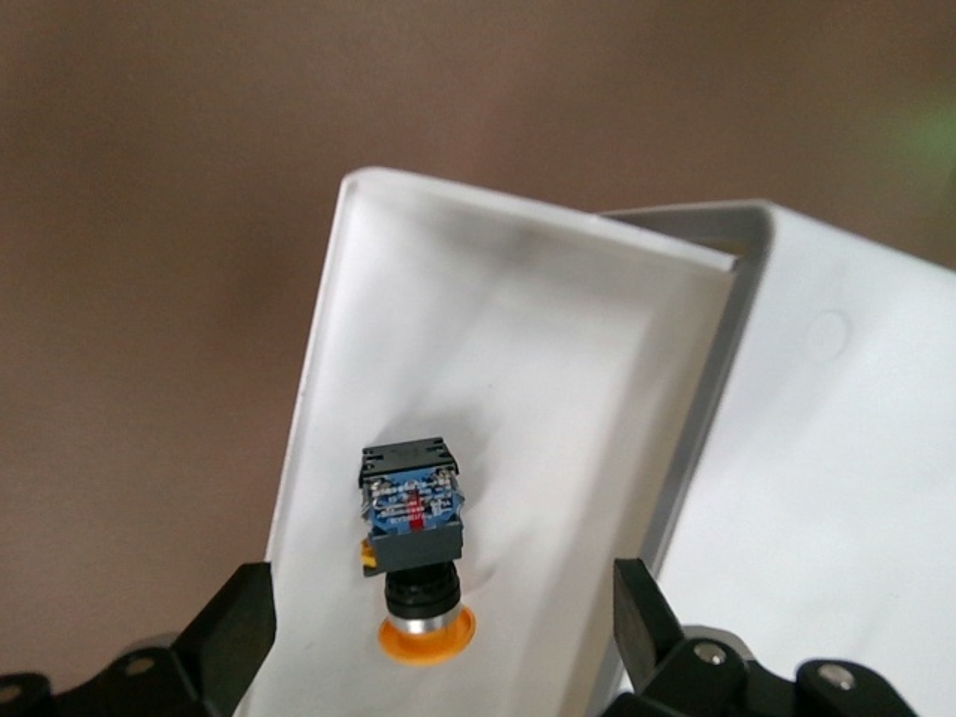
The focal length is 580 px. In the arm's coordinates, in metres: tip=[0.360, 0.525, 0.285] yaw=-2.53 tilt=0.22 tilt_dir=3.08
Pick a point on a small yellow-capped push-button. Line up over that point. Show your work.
Small yellow-capped push-button: pixel (411, 550)
Where the gripper would land: (429, 502)
Gap right in the picture ≈ -0.007 m
Gap up in the picture ≈ -0.016 m
Picture right, in the arm's axes = (cos(yaw), sin(yaw)) = (cos(-2.53), sin(-2.53)) = (-0.819, -0.574)
Picture up, in the arm's axes = (-sin(yaw), cos(yaw)) = (0.574, -0.819)
Move = gap right × picture right + gap up × picture up = -0.007 × (-0.819, -0.574) + (-0.016) × (0.574, -0.819) = (-0.003, 0.017) m
Goal = tip + move = (0.360, 0.525) + (-0.003, 0.017) = (0.357, 0.542) m
Distance to move = √((-0.003)² + 0.017²) = 0.017 m
Lined up already (within 0.02 m)? 0.017 < 0.02, so yes
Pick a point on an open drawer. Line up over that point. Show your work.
Open drawer: pixel (508, 359)
Where the gripper would land: (429, 502)
Gap right in the picture ≈ 0.034 m
Gap up in the picture ≈ 0.043 m
Picture right, in the arm's axes = (cos(yaw), sin(yaw)) = (cos(-2.53), sin(-2.53)) = (-0.819, -0.574)
Picture up, in the arm's axes = (-sin(yaw), cos(yaw)) = (0.574, -0.819)
Move = gap right × picture right + gap up × picture up = 0.034 × (-0.819, -0.574) + 0.043 × (0.574, -0.819) = (-0.003, -0.055) m
Goal = tip + move = (0.360, 0.525) + (-0.003, -0.055) = (0.357, 0.470) m
Distance to move = √((-0.003)² + (-0.055)²) = 0.055 m
Lined up already (within 0.02 m)? 0.055 ≥ 0.02, so no
